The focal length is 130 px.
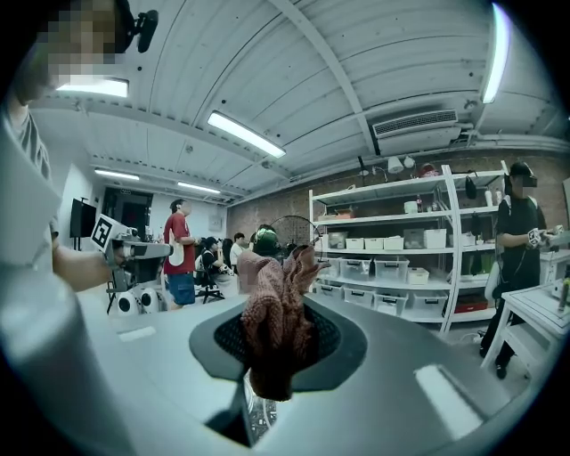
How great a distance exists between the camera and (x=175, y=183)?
3423mm

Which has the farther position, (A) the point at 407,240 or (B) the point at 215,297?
(B) the point at 215,297

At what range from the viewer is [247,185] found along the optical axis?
4279mm

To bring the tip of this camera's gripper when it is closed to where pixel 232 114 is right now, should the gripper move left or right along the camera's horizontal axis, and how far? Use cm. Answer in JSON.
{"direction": "left", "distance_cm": 72.2}

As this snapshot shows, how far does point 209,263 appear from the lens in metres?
1.99

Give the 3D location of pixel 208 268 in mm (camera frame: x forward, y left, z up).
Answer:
(1967, 1217, -710)

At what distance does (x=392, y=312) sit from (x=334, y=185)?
94.21 inches

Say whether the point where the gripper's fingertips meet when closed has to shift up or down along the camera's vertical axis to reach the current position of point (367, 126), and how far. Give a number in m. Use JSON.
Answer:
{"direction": "up", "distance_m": 1.435}

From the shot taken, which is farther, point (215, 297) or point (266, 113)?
point (215, 297)

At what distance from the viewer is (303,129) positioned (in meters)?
1.87

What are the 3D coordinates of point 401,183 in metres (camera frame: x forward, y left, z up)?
(1.320, -1.474, 0.516)

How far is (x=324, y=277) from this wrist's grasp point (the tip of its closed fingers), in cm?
204.3

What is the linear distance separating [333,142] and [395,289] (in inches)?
99.26

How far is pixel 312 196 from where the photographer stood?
7.252ft

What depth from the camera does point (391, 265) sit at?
1303mm

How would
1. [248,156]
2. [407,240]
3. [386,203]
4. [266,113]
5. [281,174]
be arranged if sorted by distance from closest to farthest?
1. [407,240]
2. [266,113]
3. [386,203]
4. [248,156]
5. [281,174]

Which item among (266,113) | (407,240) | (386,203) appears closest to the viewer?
(407,240)

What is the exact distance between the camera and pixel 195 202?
4502 millimetres

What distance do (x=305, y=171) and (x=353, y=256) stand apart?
2337 mm

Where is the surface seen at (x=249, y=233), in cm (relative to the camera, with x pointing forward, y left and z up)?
(435.9, 111.6, -29.0)

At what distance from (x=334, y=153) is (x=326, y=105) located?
1.19 meters

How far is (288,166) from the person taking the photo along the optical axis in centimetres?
311.0

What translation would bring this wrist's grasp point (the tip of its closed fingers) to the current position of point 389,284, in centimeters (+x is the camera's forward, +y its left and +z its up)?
(122.1, -132.5, -68.7)

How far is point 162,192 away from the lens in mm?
3595

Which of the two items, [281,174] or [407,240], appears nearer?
[407,240]

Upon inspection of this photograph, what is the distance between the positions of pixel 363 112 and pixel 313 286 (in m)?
2.63

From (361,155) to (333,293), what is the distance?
269.9 cm
